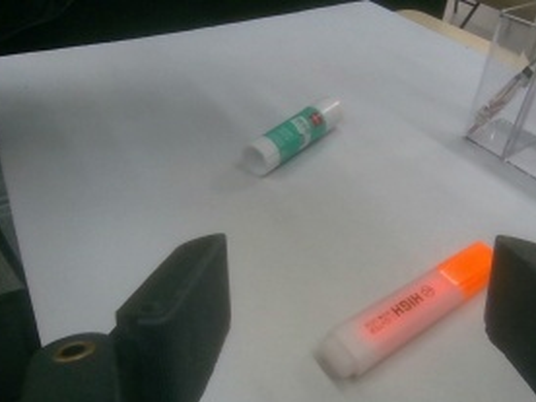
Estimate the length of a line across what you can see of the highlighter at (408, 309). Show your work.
Real size ≈ 2.3 cm
Opposite edges: (396, 291), (421, 330)
Size in pixels = √((421 − 396)² + (330 − 291)²) = 46 px
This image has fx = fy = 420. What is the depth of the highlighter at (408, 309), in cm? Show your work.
Depth = focal length × real size / size in pixels = 420 × 2.3 / 46 = 21.0 cm
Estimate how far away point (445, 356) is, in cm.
21.2
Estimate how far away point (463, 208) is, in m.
0.295
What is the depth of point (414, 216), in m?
0.287
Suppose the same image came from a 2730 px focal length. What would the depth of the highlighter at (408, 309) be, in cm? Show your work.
Depth = focal length × real size / size in pixels = 2730 × 2.3 / 46 = 136.5 cm
